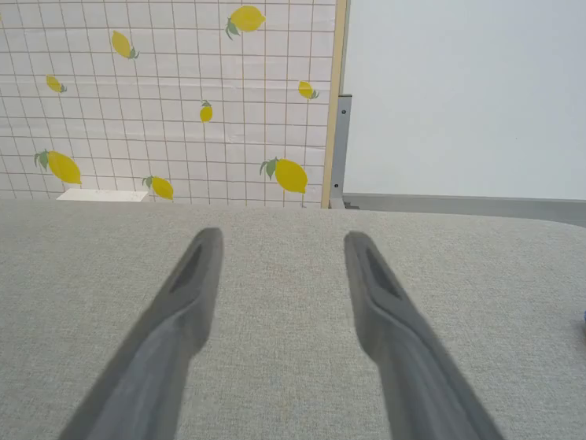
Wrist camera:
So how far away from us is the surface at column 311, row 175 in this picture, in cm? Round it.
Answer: about 87 centimetres
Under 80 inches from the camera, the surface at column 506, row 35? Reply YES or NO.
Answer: YES
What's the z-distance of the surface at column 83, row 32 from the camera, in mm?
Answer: about 729 millimetres
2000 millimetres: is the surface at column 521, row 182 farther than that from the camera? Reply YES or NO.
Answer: NO
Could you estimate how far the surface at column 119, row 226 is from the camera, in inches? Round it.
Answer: about 15 inches
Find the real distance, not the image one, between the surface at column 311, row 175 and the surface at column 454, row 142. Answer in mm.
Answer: about 397 millimetres
